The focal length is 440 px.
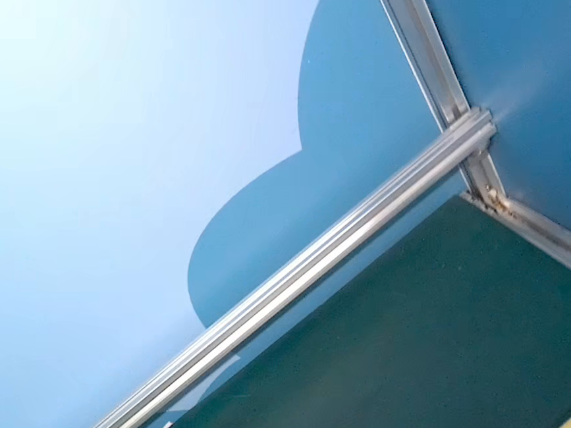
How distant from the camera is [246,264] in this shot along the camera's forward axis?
58.4cm

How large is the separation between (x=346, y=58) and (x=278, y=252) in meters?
0.236

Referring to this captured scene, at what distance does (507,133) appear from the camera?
0.499 m

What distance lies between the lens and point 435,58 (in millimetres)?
510

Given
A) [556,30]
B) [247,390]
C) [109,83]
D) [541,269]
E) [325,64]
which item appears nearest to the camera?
[556,30]

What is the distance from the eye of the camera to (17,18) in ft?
1.455

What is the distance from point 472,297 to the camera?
468 millimetres

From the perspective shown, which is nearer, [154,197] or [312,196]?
[154,197]

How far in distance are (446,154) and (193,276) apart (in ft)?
1.131

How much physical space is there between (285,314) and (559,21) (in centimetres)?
43.6

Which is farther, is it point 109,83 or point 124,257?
point 124,257

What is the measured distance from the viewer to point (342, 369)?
511 mm

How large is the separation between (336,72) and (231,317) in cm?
30.3

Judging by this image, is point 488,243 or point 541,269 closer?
point 541,269

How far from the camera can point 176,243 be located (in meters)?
0.553

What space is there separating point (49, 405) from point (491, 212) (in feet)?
2.057

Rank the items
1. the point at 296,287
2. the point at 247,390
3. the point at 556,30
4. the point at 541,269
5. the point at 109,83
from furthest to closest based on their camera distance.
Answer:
the point at 247,390 > the point at 296,287 > the point at 109,83 > the point at 541,269 > the point at 556,30

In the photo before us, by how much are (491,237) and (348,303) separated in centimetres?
19.5

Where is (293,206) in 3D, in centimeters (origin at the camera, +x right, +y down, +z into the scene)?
(1.2, -0.7, 56.8)

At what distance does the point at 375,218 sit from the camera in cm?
54.4

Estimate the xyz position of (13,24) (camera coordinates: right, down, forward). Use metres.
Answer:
(-0.249, -0.161, 0.444)

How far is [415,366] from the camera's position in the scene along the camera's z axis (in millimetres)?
454

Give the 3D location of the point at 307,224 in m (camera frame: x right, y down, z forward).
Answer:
(0.032, 0.014, 0.581)
